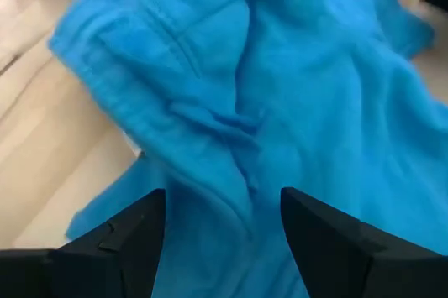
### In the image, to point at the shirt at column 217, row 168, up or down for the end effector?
up

